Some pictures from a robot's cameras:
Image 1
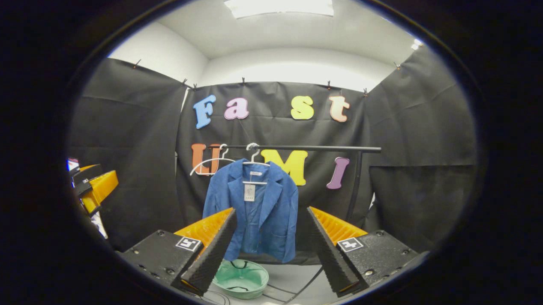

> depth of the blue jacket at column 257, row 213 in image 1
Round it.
0.61 meters
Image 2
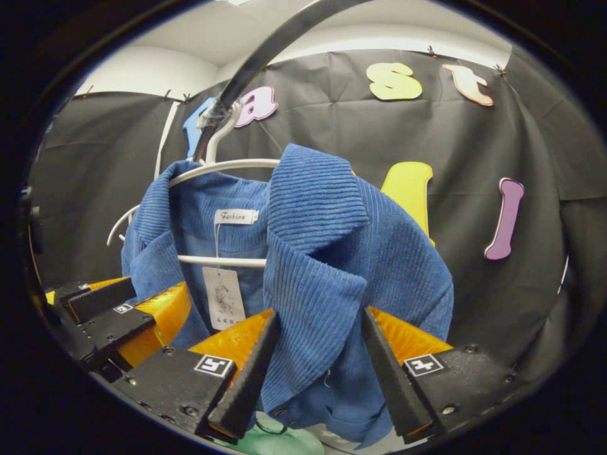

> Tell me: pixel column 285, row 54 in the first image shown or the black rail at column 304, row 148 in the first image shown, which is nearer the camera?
the black rail at column 304, row 148 in the first image shown
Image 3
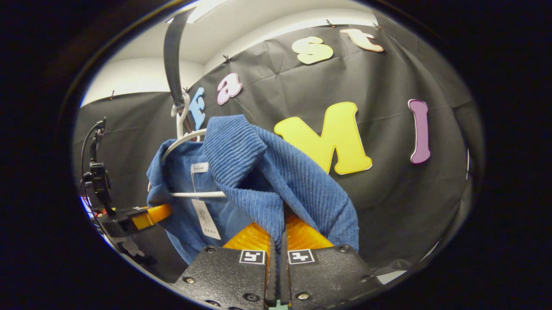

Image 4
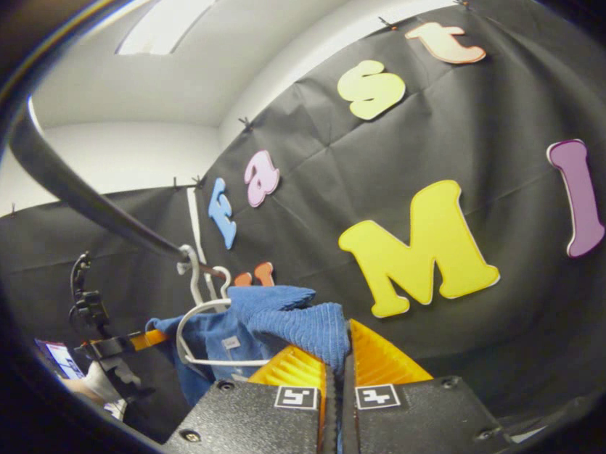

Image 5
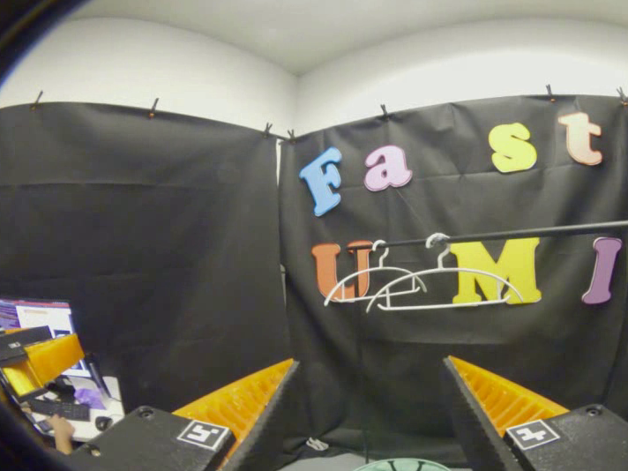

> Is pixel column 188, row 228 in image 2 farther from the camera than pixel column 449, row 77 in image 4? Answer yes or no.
no
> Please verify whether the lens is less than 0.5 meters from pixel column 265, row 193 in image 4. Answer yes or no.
no
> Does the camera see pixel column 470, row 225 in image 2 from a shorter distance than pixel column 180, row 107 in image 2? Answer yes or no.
yes
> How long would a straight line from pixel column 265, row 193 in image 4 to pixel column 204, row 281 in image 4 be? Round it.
0.65 meters
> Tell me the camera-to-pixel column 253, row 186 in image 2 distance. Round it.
0.22 meters
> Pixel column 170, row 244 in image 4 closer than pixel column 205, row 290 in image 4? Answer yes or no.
yes
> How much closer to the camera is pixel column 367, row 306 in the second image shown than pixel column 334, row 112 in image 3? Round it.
0.34 meters
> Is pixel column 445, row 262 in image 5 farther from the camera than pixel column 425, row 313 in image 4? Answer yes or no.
yes
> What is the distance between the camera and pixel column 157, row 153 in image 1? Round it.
0.87 meters
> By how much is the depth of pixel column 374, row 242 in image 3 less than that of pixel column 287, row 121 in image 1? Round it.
0.68 meters
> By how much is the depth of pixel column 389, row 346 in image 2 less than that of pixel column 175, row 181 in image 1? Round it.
1.00 meters
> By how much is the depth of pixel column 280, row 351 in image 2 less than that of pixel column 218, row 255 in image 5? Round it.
1.11 meters
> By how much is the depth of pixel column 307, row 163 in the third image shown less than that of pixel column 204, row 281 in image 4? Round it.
1.01 meters
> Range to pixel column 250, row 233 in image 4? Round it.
0.97 meters
